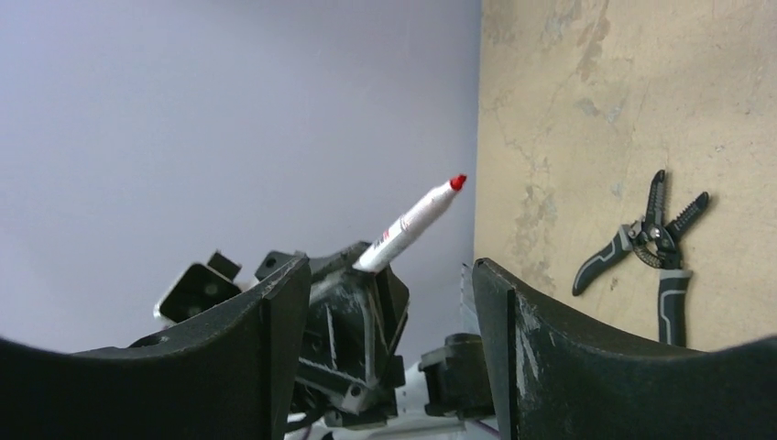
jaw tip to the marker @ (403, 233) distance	1 inch
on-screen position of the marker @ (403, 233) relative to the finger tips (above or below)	above
